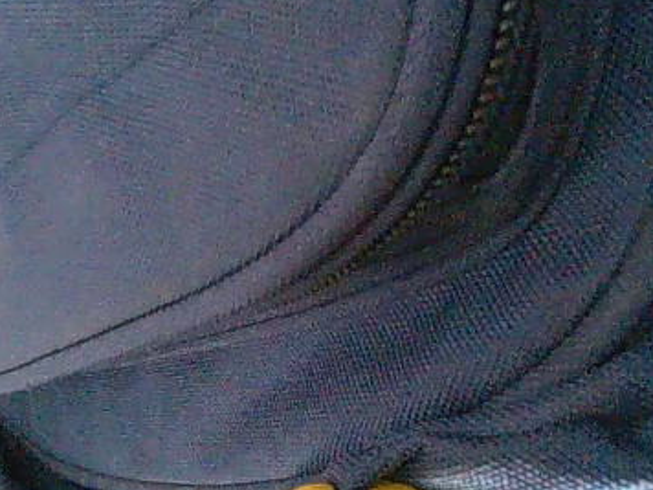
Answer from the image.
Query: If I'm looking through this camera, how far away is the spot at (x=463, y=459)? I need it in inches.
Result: 3.5 in
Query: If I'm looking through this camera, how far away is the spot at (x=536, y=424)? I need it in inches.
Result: 3.5 in
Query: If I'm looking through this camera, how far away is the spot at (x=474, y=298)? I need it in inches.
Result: 3.6 in
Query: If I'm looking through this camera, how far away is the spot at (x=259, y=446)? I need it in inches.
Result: 4.2 in
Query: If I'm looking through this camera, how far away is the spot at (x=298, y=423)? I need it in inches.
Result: 4.0 in
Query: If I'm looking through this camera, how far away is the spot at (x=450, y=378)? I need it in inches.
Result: 3.7 in
